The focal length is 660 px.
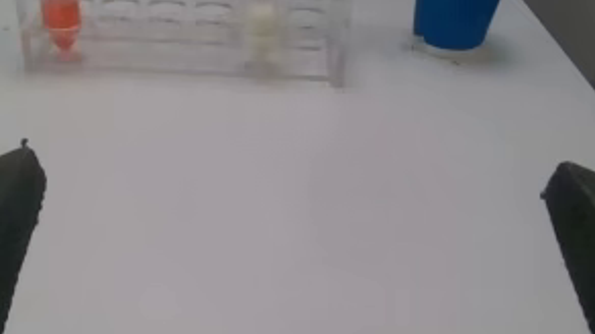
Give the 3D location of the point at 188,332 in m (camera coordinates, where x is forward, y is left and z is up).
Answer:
(0.304, 0.051, -0.078)

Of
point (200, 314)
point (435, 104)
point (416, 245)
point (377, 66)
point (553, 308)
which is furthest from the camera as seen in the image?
point (377, 66)

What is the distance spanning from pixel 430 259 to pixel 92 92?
26.3cm

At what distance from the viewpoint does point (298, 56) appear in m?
0.51

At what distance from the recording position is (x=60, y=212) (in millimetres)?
362

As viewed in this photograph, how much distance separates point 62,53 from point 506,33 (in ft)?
1.24

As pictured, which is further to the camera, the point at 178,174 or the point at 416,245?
the point at 178,174

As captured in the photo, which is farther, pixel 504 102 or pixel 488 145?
pixel 504 102

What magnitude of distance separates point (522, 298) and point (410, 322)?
6.4cm

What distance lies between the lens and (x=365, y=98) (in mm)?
492

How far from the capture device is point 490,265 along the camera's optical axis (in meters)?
0.36

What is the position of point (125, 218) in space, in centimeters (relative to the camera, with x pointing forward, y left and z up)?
(36.4, 9.7, -2.9)

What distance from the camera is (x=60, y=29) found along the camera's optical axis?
1.573ft

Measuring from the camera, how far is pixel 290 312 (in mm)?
321

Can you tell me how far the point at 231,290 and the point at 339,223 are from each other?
8.1cm

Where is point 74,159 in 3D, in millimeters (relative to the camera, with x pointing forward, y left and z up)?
(401, 138, 4)

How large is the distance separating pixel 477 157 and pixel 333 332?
7.22 inches

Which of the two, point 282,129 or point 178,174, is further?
point 282,129

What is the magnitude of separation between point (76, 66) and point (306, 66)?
6.88 inches

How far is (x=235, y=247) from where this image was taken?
0.35 metres

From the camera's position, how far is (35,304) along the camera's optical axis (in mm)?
308

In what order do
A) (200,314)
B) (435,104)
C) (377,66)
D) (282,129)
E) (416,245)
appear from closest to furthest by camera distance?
(200,314), (416,245), (282,129), (435,104), (377,66)

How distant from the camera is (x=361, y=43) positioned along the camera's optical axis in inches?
22.32
